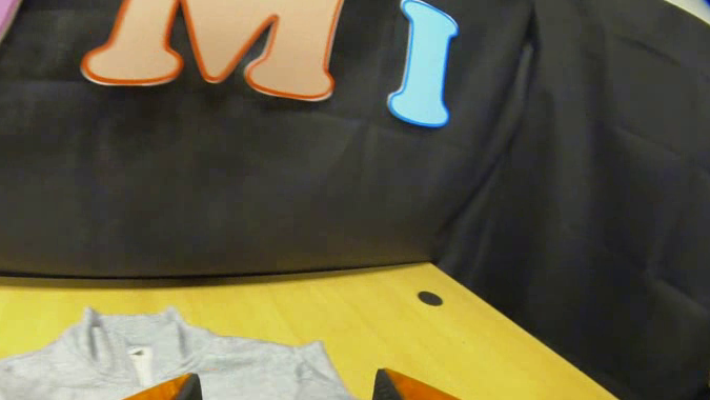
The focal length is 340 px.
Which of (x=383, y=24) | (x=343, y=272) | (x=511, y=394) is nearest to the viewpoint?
(x=511, y=394)

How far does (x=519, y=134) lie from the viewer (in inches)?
28.35

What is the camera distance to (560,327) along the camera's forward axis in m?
0.638

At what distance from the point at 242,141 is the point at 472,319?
50.6 cm

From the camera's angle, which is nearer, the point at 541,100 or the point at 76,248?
the point at 76,248

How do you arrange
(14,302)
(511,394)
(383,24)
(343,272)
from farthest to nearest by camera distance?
(343,272) → (383,24) → (511,394) → (14,302)

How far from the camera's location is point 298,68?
0.390 meters

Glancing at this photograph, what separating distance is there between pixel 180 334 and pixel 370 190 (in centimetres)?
36.1

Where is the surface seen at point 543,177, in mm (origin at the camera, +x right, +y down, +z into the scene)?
(434, -69, 686)

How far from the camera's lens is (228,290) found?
1.471 feet

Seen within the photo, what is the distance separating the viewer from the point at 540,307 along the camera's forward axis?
68.6 centimetres

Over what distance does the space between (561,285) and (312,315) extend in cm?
57.7

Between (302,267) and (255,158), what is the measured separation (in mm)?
224

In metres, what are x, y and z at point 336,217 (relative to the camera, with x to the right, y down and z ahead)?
(-0.029, 0.030, 0.514)

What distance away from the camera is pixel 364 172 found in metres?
0.509

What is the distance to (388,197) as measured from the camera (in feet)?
1.830

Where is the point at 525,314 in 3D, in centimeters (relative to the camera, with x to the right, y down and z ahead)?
(43.5, 29.8, 71.4)

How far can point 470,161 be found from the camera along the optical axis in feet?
2.147

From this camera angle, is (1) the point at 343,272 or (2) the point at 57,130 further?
(1) the point at 343,272

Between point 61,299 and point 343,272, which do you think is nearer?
point 61,299

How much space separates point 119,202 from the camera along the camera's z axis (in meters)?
0.331

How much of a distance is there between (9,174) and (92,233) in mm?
143

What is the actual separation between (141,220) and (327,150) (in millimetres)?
268
